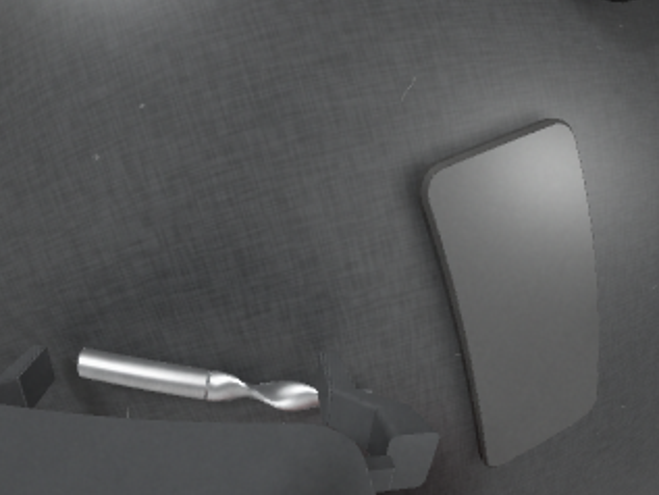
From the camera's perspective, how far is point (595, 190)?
156 millimetres

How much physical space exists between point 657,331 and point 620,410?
0.054 m

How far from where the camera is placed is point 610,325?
0.581ft

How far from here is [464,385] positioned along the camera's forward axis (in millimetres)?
168

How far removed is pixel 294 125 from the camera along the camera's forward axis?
13.0cm

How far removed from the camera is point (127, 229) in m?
0.129

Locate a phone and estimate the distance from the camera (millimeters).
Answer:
[518,281], 150 millimeters

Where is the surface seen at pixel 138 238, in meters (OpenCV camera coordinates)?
(-0.066, -0.004, 0.130)

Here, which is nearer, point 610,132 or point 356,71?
point 356,71

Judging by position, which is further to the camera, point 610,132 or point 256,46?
point 610,132

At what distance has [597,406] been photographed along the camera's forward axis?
19.2 cm

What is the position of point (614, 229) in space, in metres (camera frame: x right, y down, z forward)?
(0.138, -0.012, 0.163)

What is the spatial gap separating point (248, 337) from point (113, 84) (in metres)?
0.104

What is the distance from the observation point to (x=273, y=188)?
13.4 centimetres

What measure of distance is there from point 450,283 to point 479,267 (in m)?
0.013

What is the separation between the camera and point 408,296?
0.152 metres

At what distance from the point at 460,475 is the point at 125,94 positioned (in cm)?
23.0
